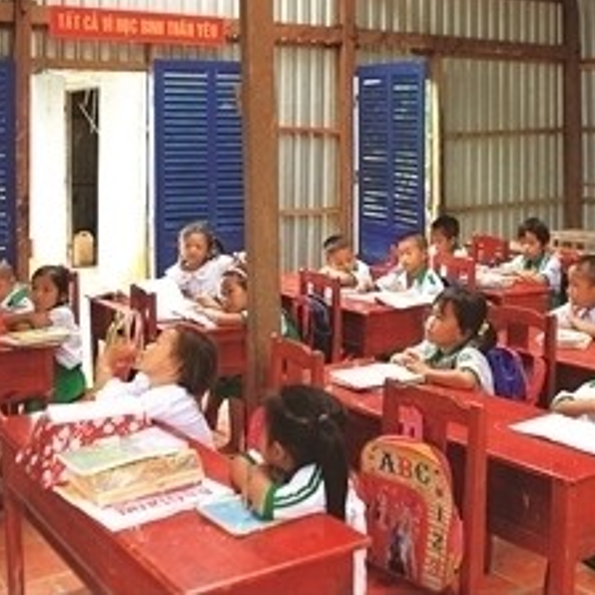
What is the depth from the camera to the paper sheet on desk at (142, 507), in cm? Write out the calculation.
Opposite edges: (61, 497), (231, 489)
Actual span across the view ≈ 37.0 cm
Span in the image = sqrt((231 - 61)^2 + (497 - 489)^2) = 170 px
Focal length ≈ 1060 px
Distance = focal length * actual span / span in the image = 1060 * 37.0 / 170 = 230.7 cm
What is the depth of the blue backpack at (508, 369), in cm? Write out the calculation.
Opposite edges: (500, 345), (513, 400)
Actual span across the view ≈ 19.7 cm
Span in the image = sqrt((513 - 500)^2 + (400 - 345)^2) = 57 px
Distance = focal length * actual span / span in the image = 1060 * 19.7 / 57 = 366.4 cm
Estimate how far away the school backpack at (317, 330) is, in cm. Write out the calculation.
Opposite edges: (317, 296), (317, 350)
Actual span across the view ≈ 28.0 cm
Span in the image = 350 - 296 = 54 px
Distance = focal length * actual span / span in the image = 1060 * 28.0 / 54 = 549.6 cm
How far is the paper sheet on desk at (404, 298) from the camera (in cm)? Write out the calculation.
Opposite edges: (374, 299), (434, 299)
Actual span across the view ≈ 32.1 cm
Span in the image = 434 - 374 = 60 px
Distance = focal length * actual span / span in the image = 1060 * 32.1 / 60 = 567.1 cm
